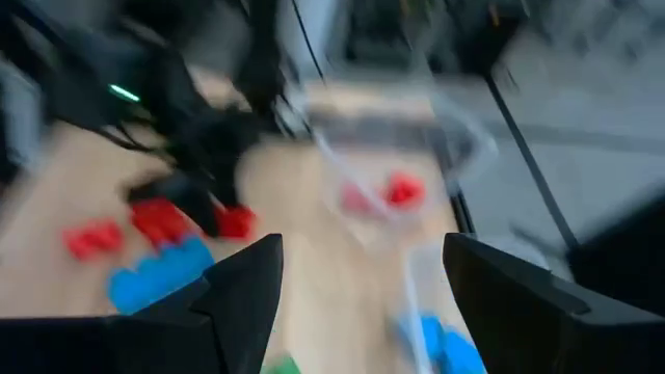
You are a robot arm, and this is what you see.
The long blue block near x=164, y=273: offset from the fingertips, in the hand frame?

left by 24.1 centimeters, down by 20.9 centimeters, forward by 28.1 centimeters

Compared with the jaws, is the red block near x=236, y=218 on the left or the right?

left

How far ahead of your fingertips is the red block near x=236, y=218, counting only the way the gripper faces?

~28.9 centimeters

